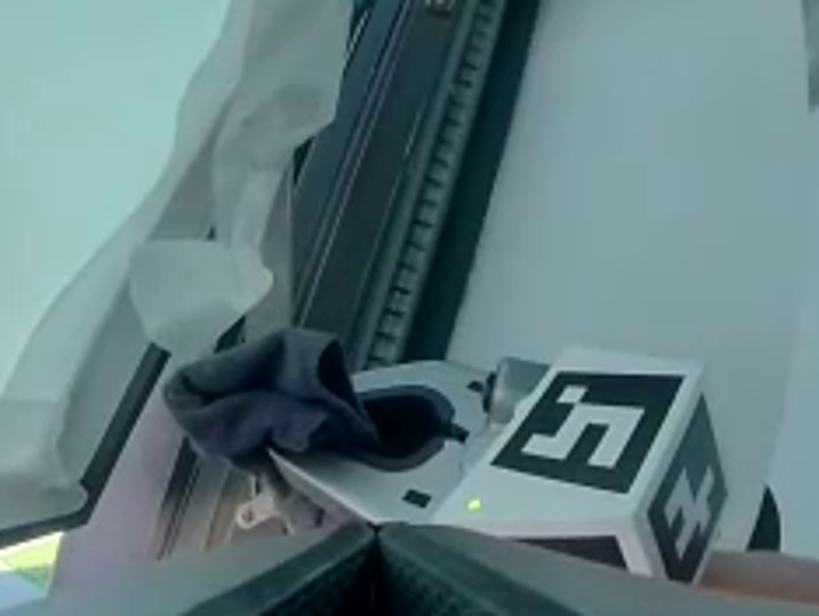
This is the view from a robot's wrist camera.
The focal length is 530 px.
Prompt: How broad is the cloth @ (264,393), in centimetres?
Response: 5.3

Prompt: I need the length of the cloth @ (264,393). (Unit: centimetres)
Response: 7.9

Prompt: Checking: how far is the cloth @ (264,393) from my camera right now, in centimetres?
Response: 23.2

